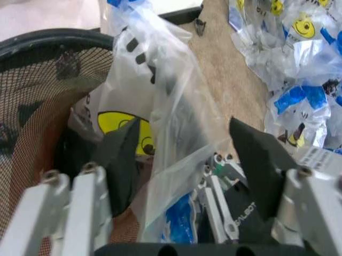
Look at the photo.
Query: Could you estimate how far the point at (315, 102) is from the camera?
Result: roughly 62.6 centimetres
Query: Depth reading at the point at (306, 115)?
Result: roughly 64.1 centimetres
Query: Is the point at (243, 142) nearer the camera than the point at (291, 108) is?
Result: yes
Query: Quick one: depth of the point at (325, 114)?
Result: roughly 61.5 centimetres
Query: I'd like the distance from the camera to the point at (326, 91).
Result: roughly 62.0 centimetres
